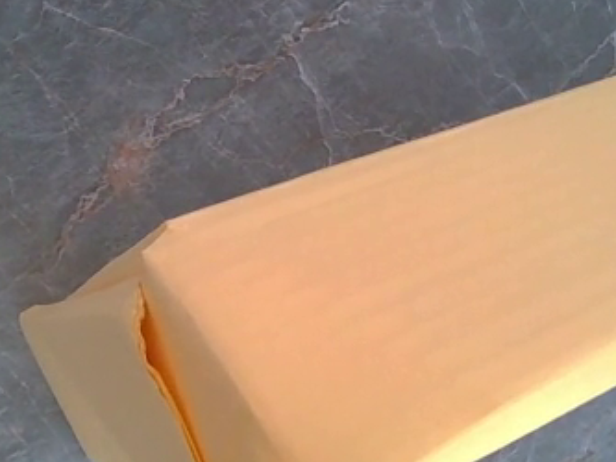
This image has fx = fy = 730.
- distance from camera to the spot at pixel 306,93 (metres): 0.22
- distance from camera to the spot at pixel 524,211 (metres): 0.10
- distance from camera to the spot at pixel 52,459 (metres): 0.17
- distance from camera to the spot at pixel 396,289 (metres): 0.09
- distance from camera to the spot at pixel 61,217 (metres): 0.18
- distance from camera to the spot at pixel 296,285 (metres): 0.09
